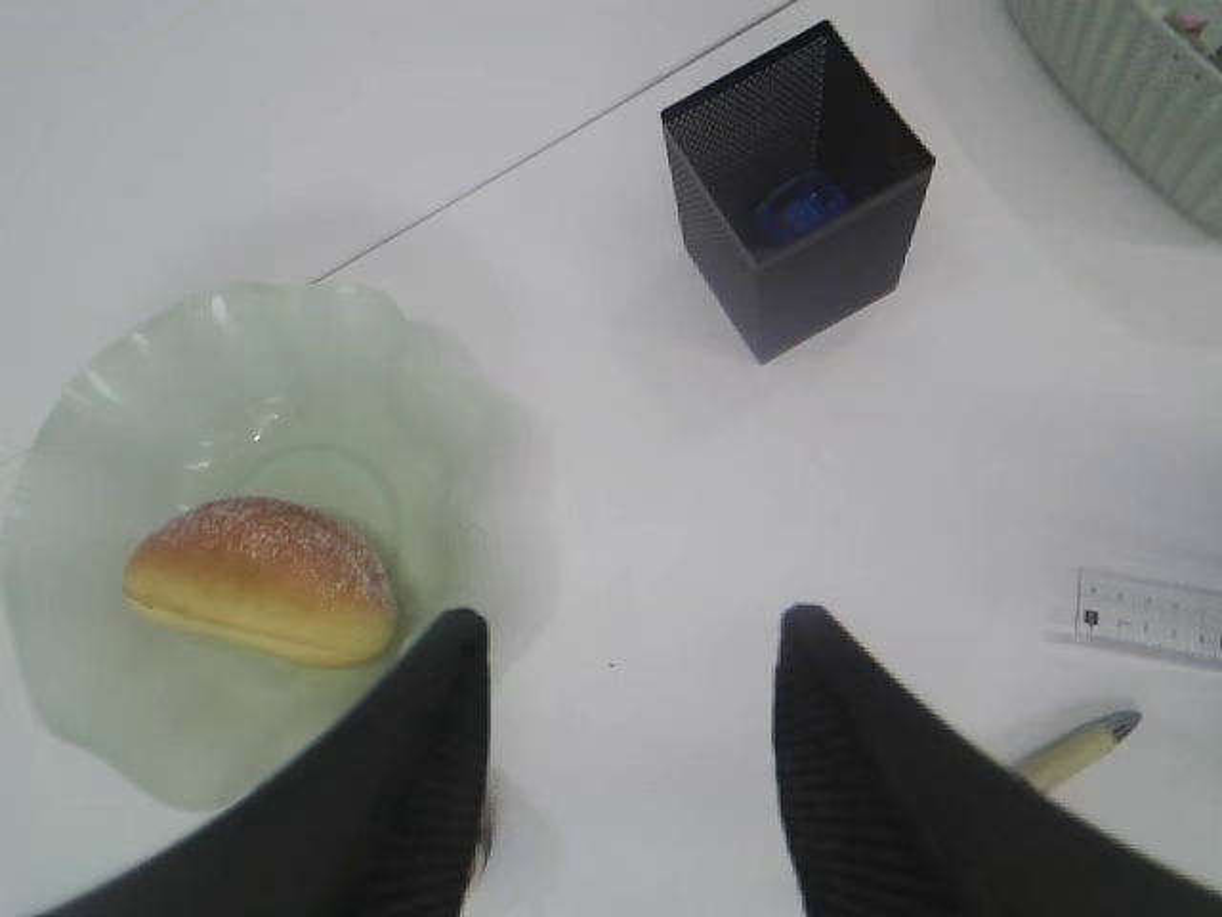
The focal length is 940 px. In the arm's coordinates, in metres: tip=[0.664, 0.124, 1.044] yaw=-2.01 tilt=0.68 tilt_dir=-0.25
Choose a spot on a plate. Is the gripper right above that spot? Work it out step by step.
Plate: pixel (337, 405)
Where the gripper would land: (723, 704)
Gap right in the picture ≈ -0.176 m
Gap up in the picture ≈ 0.132 m
Picture right, in the arm's axes = (cos(yaw), sin(yaw)) = (cos(-2.01), sin(-2.01)) = (-0.425, -0.905)
Picture up, in the arm's axes = (-sin(yaw), cos(yaw)) = (0.905, -0.425)
Move = gap right × picture right + gap up × picture up = -0.176 × (-0.425, -0.905) + 0.132 × (0.905, -0.425) = (0.194, 0.103) m
New position = tip + move = (0.664, 0.124) + (0.194, 0.103) = (0.858, 0.227) m
Distance to move = √(0.194² + 0.103²) = 0.220 m
Lined up (within 0.02 m)? 0.220 ≥ 0.02, so no
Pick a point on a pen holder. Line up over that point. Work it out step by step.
Pen holder: pixel (799, 172)
Where the gripper would land: (723, 704)
Gap right in the picture ≈ 0.041 m
Gap up in the picture ≈ 0.233 m
Picture right, in the arm's axes = (cos(yaw), sin(yaw)) = (cos(-2.01), sin(-2.01)) = (-0.425, -0.905)
Picture up, in the arm's axes = (-sin(yaw), cos(yaw)) = (0.905, -0.425)
Move = gap right × picture right + gap up × picture up = 0.041 × (-0.425, -0.905) + 0.233 × (0.905, -0.425) = (0.193, -0.136) m
New position = tip + move = (0.664, 0.124) + (0.193, -0.136) = (0.857, -0.012) m
Distance to move = √(0.193² + (-0.136)²) = 0.236 m
Lined up before the move (within 0.02 m)? 0.236 ≥ 0.02, so no
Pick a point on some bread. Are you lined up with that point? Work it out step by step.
Bread: pixel (256, 572)
Where the gripper would land: (723, 704)
Gap right in the picture ≈ -0.177 m
Gap up in the picture ≈ 0.047 m
Picture right, in the arm's axes = (cos(yaw), sin(yaw)) = (cos(-2.01), sin(-2.01)) = (-0.425, -0.905)
Picture up, in the arm's axes = (-sin(yaw), cos(yaw)) = (0.905, -0.425)
Move = gap right × picture right + gap up × picture up = -0.177 × (-0.425, -0.905) + 0.047 × (0.905, -0.425) = (0.118, 0.140) m
New position = tip + move = (0.664, 0.124) + (0.118, 0.140) = (0.782, 0.264) m
Distance to move = √(0.118² + 0.140²) = 0.183 m
Lined up (within 0.02 m)? 0.183 ≥ 0.02, so no
